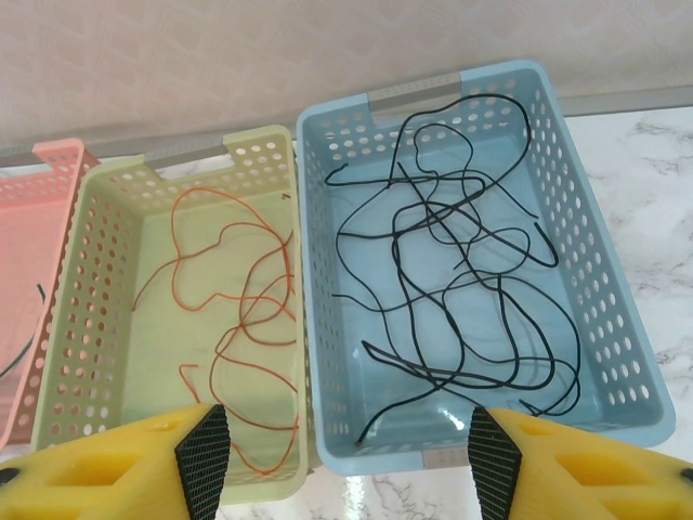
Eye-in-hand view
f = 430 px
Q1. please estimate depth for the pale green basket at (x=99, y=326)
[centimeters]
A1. approximately 39 centimeters

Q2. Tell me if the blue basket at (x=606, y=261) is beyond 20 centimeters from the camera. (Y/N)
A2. Y

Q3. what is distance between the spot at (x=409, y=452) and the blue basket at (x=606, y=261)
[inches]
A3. approximately 7 inches

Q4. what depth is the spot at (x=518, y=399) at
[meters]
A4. approximately 0.33 meters

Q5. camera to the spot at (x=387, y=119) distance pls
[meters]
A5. approximately 0.39 meters

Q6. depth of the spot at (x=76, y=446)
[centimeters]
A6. approximately 7 centimeters

